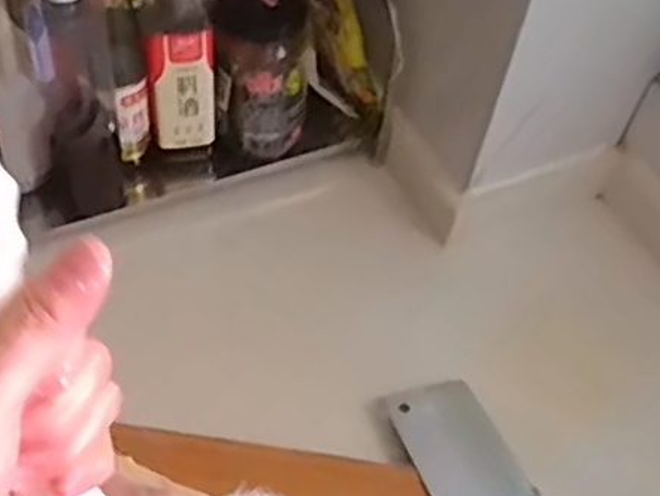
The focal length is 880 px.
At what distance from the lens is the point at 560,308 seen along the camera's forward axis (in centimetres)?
94.3

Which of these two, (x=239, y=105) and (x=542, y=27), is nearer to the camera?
(x=542, y=27)

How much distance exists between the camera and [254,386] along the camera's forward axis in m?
1.06

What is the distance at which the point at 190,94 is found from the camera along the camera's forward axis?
81.0 centimetres

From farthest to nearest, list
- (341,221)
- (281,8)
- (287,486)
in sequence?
(341,221) → (281,8) → (287,486)

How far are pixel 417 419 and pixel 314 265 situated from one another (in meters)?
0.32

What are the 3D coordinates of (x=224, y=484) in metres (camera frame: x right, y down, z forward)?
(-0.080, 0.181, 0.662)

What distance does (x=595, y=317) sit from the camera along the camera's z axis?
91.5 centimetres

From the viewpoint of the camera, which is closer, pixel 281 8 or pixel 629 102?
pixel 281 8

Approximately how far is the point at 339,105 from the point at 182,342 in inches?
13.58

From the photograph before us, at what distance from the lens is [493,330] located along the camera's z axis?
0.98m

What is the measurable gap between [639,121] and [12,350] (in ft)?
2.49

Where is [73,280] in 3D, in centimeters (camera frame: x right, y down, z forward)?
(-8.2, 1.0, 27.8)

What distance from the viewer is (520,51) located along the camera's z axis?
750 millimetres

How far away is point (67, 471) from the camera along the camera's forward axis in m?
0.31

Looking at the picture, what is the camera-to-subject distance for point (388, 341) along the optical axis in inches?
40.47

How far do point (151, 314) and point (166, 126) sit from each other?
292 millimetres

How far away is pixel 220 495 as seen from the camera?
2.141ft

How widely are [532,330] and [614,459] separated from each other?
168 millimetres

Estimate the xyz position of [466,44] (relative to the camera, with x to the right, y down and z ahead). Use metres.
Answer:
(0.130, -0.194, 0.868)

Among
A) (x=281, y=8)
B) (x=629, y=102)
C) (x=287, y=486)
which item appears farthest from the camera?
(x=629, y=102)

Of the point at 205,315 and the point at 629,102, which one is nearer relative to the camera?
the point at 629,102

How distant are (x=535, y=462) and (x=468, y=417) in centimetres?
17.8
